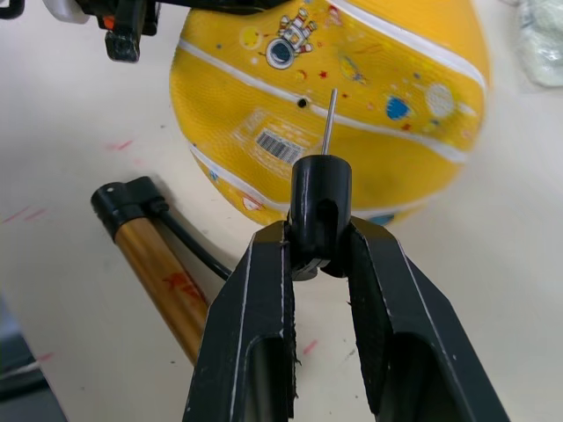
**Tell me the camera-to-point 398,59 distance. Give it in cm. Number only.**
15.3

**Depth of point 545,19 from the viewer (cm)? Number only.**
29.9

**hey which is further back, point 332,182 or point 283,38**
point 283,38

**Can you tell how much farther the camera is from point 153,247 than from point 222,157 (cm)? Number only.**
3.2

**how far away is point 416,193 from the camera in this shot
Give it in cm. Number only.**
15.6

